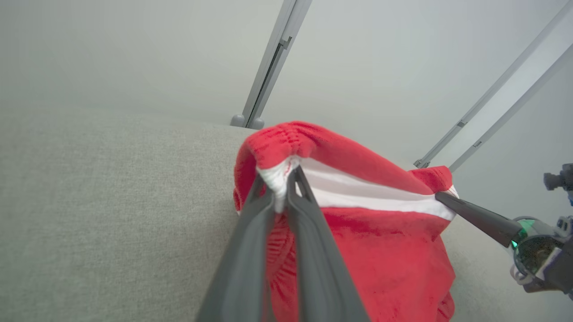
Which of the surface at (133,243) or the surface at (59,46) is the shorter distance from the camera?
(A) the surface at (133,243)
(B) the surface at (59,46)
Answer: (A)
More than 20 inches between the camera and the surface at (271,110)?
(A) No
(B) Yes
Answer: (B)
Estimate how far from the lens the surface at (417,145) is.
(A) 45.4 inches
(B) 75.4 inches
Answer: (A)
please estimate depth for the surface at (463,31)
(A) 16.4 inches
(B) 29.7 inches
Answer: (B)
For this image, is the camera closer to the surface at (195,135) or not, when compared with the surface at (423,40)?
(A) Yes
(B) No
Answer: (A)
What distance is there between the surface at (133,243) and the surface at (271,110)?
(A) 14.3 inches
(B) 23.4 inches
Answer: (B)
